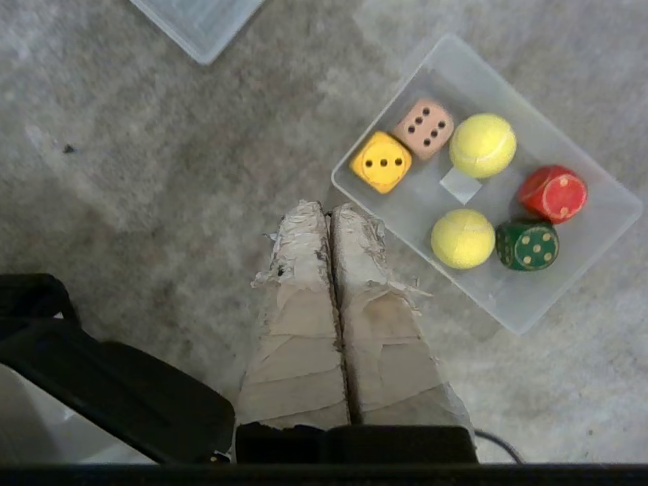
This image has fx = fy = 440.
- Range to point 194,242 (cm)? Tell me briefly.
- Close to 50.6 centimetres.
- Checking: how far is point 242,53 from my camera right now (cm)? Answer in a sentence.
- I'd say 47.3 centimetres.
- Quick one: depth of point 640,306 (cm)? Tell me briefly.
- Close to 54.4 centimetres.
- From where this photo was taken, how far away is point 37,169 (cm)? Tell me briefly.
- 48.6 centimetres, roughly.
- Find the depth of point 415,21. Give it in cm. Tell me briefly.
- About 47.5 centimetres from the camera.
